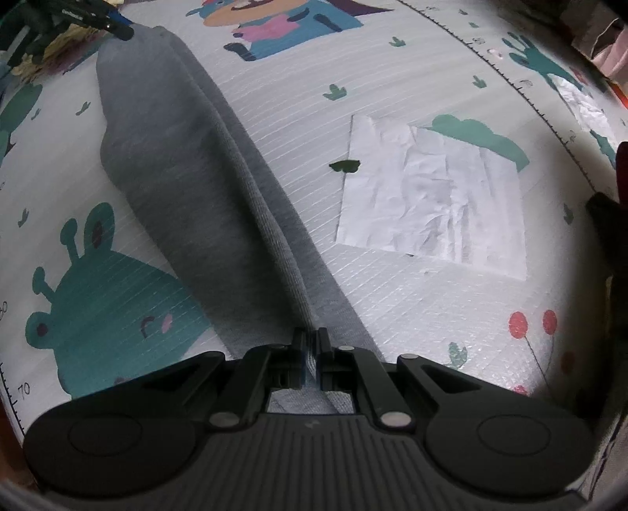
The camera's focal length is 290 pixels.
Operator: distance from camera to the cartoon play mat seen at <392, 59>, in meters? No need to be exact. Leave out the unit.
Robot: 0.27
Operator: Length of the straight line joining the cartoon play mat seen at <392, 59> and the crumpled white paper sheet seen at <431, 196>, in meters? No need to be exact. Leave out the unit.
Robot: 0.19
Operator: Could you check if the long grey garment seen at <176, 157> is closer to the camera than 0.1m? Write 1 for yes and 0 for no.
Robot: 0
